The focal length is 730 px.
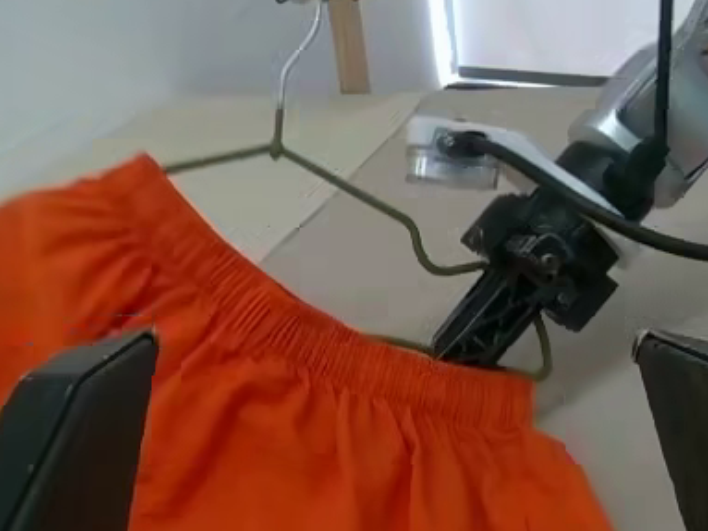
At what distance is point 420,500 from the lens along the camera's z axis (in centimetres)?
31.2

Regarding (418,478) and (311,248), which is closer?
(418,478)

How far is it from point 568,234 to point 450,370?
8.3 cm

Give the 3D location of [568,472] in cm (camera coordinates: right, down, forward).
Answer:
(9.5, 9.2, 32.3)

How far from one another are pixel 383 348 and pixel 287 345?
0.046 metres

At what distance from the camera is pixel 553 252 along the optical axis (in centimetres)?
33.9

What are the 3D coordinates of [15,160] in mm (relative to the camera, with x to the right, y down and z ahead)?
(-387, -121, 833)

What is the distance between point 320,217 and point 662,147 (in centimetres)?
34.4

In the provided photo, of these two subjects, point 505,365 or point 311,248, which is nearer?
point 505,365

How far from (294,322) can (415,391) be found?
66 mm

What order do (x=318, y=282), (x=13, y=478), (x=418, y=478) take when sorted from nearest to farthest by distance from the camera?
(x=13, y=478)
(x=418, y=478)
(x=318, y=282)

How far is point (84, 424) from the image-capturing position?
0.073m

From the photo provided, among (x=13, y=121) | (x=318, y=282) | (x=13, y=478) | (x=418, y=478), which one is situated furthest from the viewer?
(x=13, y=121)

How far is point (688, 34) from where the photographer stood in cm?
33.7

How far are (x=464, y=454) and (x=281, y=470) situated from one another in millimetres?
84

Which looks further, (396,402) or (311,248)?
(311,248)

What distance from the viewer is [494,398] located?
34.9 cm

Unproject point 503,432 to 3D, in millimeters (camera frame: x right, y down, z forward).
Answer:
(71, 79, 346)

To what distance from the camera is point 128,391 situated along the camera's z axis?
8.9cm

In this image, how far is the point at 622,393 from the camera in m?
0.383

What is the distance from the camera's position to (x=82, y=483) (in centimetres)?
7.2

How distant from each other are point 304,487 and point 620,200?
193mm

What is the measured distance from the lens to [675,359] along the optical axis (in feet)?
0.321
